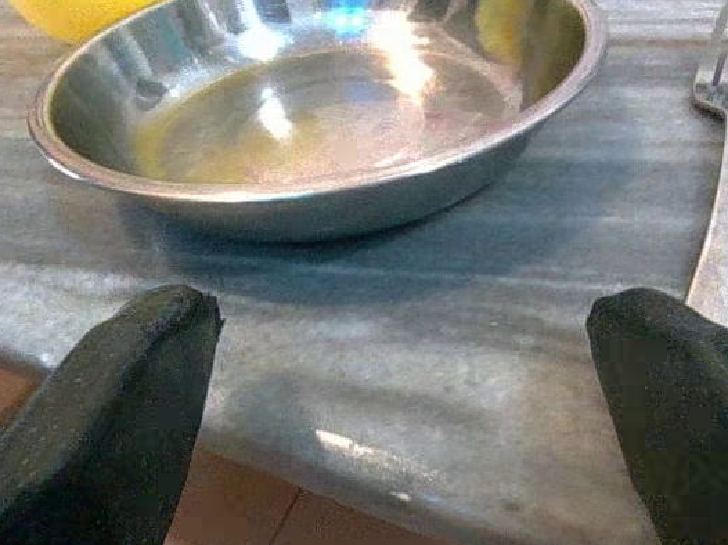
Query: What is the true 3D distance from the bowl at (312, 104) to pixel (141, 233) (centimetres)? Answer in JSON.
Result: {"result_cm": 7.7}
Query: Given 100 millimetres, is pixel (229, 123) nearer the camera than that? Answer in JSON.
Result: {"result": false}
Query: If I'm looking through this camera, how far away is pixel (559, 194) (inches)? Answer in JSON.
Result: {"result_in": 5.7}
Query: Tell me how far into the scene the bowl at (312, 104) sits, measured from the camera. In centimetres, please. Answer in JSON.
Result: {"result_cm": 20.1}
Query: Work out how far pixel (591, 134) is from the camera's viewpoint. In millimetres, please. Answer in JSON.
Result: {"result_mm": 161}
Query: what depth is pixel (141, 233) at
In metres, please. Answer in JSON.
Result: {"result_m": 0.163}
